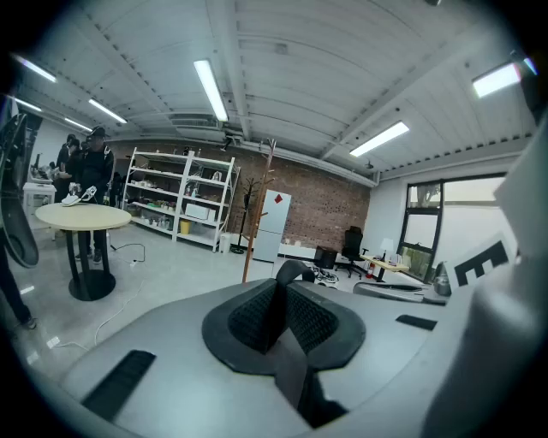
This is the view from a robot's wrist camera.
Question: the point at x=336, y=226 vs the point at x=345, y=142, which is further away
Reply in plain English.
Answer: The point at x=336, y=226 lies farther out.

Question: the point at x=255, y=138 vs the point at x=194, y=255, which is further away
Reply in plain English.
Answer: The point at x=255, y=138 lies farther out.

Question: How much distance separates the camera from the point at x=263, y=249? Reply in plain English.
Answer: Approximately 2.56 m.

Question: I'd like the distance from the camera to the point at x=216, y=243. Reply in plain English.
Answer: The point at x=216, y=243 sits about 2.42 m away.

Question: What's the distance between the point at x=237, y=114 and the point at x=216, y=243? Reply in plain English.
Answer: Just about 2.62 m.

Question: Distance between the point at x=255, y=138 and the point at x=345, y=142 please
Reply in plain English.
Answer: Estimated: 2.08 m.

